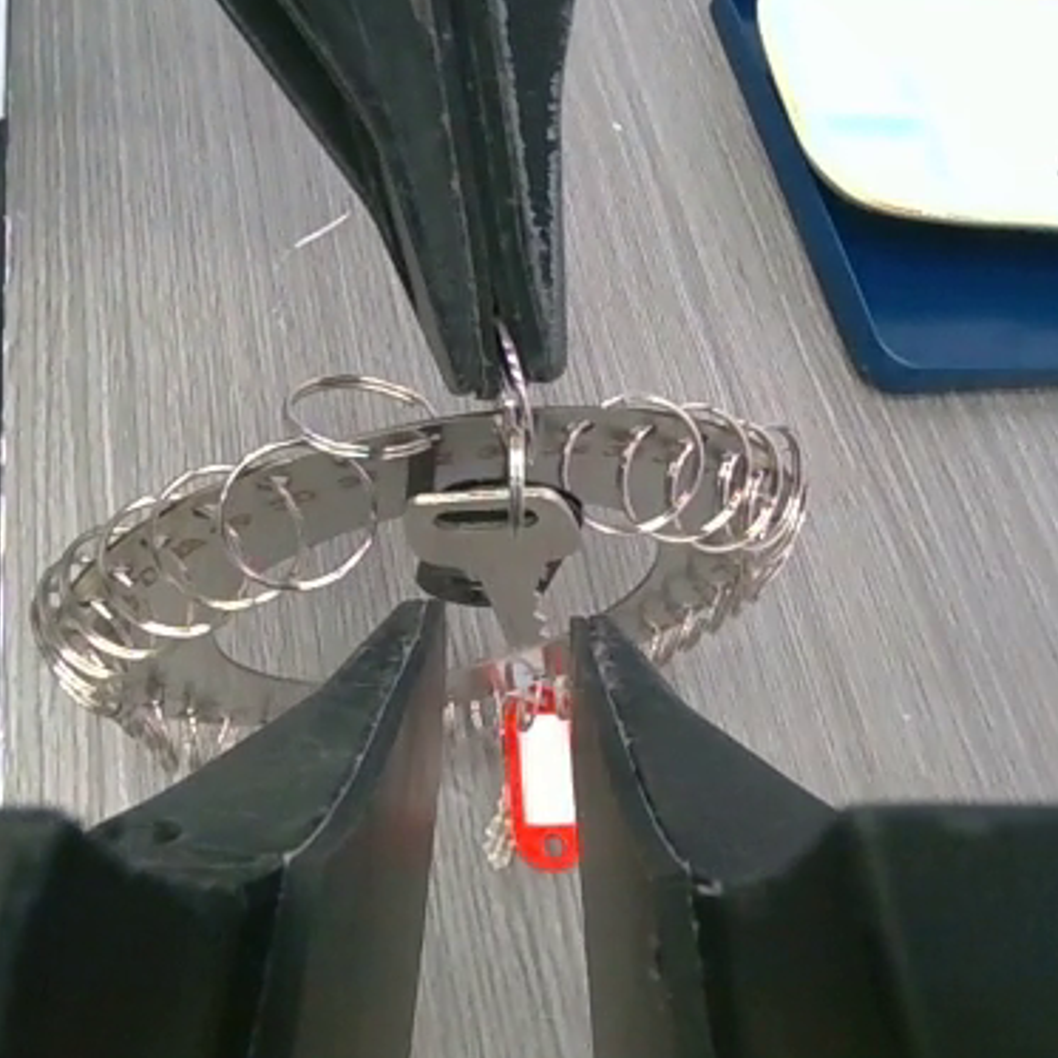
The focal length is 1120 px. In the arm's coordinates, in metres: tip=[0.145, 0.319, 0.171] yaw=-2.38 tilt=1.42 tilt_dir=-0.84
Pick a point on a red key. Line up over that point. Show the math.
Red key: pixel (529, 798)
Where the gripper would land: (397, 886)
Gap right in the picture ≈ 0.032 m
Gap up in the picture ≈ 0.023 m
Picture right, in the arm's axes = (cos(yaw), sin(yaw)) = (cos(-2.38), sin(-2.38)) = (-0.724, -0.690)
Picture up, in the arm's axes = (-sin(yaw), cos(yaw)) = (0.690, -0.724)
Move = gap right * picture right + gap up * picture up = 0.032 * (-0.724, -0.690) + 0.023 * (0.690, -0.724) = (-0.007, -0.039) m
Goal = tip + move = (0.145, 0.319) + (-0.007, -0.039) = (0.138, 0.280) m
Distance to move = sqrt((-0.007)^2 + (-0.039)^2) = 0.040 m
Lined up before the move (within 0.02 m)? 0.040 >= 0.02, so no
